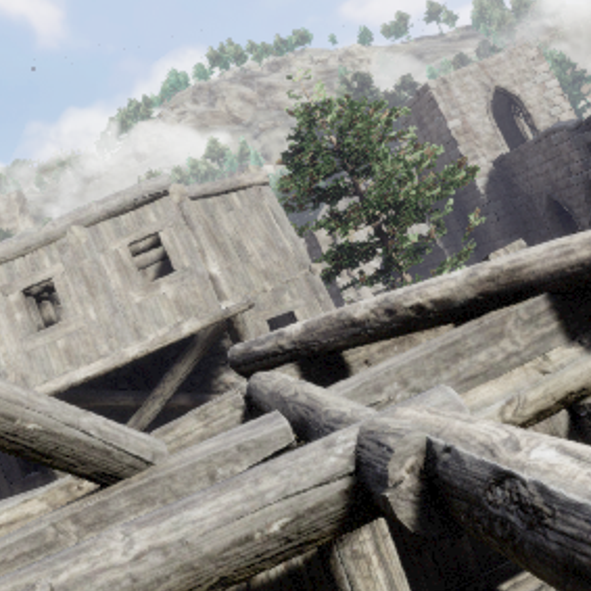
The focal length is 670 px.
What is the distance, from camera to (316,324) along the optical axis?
24.3 ft

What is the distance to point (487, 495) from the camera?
2.50 metres

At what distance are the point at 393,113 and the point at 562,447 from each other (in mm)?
17758

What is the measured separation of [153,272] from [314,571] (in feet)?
53.7

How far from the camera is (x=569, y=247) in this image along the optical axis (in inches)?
216

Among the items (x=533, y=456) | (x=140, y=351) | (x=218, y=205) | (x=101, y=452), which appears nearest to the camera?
(x=533, y=456)

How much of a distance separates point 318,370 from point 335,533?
427cm

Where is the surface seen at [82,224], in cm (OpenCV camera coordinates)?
(-447, -151, 1349)

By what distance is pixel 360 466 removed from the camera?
341 cm

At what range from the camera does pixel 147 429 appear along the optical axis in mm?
14609

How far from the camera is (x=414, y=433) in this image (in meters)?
3.08

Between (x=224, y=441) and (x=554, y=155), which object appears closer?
(x=224, y=441)

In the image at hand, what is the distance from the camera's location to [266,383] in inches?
262

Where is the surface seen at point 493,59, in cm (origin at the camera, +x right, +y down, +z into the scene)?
(927, -1126, 3124)

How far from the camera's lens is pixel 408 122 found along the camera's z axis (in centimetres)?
3415

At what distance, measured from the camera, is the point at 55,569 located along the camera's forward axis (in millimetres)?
3330

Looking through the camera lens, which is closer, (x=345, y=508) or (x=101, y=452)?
(x=345, y=508)

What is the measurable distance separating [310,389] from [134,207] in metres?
9.29

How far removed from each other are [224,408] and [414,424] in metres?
4.48

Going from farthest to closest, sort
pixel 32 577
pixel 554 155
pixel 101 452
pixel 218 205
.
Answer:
pixel 554 155
pixel 218 205
pixel 101 452
pixel 32 577

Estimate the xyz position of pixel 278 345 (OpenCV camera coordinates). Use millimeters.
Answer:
(-228, 521, 7816)

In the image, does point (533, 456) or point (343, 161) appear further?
point (343, 161)

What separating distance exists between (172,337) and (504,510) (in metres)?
11.6
